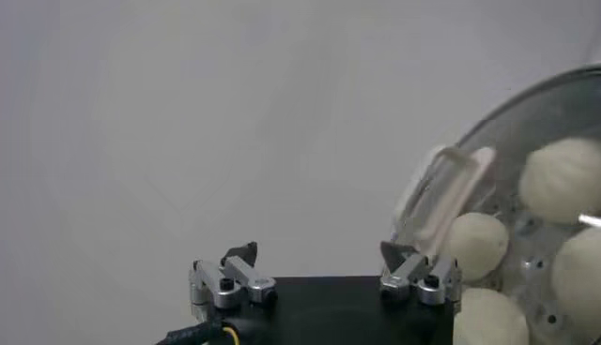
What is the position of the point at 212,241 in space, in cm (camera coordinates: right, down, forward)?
(-16.8, 12.2, 57.1)

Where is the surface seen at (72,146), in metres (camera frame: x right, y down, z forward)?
(-0.423, -0.053, 0.560)

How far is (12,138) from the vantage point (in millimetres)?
552

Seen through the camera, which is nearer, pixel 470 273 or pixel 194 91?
pixel 470 273

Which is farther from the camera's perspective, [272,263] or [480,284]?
[272,263]

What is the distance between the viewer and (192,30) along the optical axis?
0.577 metres

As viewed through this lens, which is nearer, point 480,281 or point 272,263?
point 480,281

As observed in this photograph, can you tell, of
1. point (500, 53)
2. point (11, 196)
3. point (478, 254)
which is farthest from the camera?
point (500, 53)

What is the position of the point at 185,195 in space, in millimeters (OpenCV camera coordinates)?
(-218, 37, 568)

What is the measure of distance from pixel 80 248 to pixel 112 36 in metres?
0.396

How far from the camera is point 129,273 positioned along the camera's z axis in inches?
22.17

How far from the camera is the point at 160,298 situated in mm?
566

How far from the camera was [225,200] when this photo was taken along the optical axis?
0.574m

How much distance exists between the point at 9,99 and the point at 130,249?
13.61 inches

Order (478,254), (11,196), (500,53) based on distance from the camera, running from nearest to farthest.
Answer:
1. (478,254)
2. (11,196)
3. (500,53)

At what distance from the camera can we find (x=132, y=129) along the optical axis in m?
0.568

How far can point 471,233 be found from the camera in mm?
326

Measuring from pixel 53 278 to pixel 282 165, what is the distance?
1.517 feet

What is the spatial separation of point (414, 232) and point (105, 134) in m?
0.554

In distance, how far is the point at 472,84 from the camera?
1.987 feet

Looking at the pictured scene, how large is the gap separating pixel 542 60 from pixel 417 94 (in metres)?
0.274

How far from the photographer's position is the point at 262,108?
1.905 ft

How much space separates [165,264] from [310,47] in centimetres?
49.1
